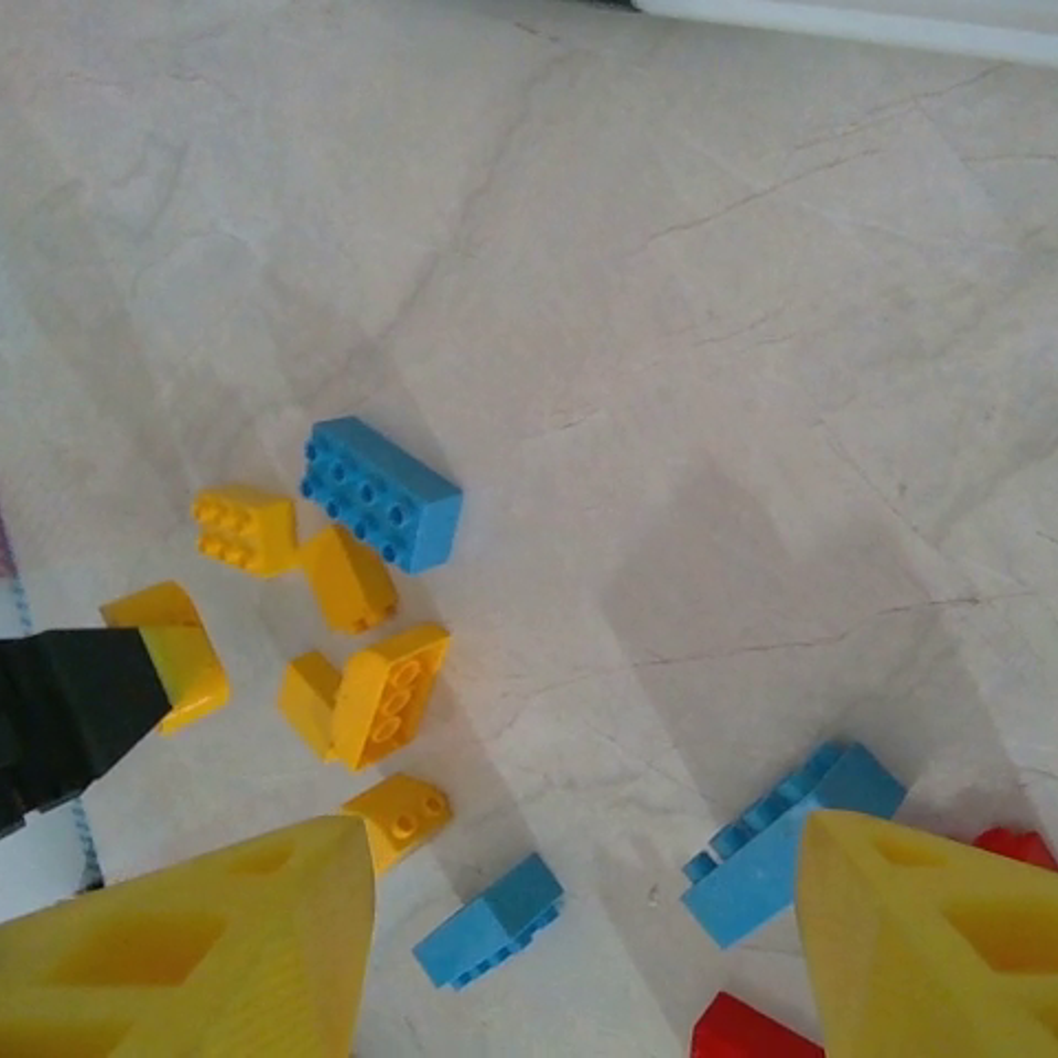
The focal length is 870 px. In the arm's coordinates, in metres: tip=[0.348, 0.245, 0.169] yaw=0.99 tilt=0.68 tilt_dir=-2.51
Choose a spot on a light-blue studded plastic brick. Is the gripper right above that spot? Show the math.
Light-blue studded plastic brick: at (384, 494)
Where the gripper would land: (958, 554)
Gap right in the picture ≈ -0.186 m
Gap up in the picture ≈ -0.001 m
Picture right, in the arm's axes = (cos(yaw), sin(yaw)) = (cos(0.99), sin(0.99)) = (0.549, 0.836)
Picture up, in the arm's axes = (-sin(yaw), cos(yaw)) = (-0.836, 0.549)
Move = gap right · picture right + gap up · picture up = -0.186 · (0.549, 0.836) + (-0.001) · (-0.836, 0.549) = (-0.101, -0.156) m
Target = tip + move = (0.348, 0.245) + (-0.101, -0.156) = (0.247, 0.089) m
Length of the move = √((-0.101)² + (-0.156)²) = 0.186 m
Lined up (within 0.02 m)? 0.186 ≥ 0.02, so no
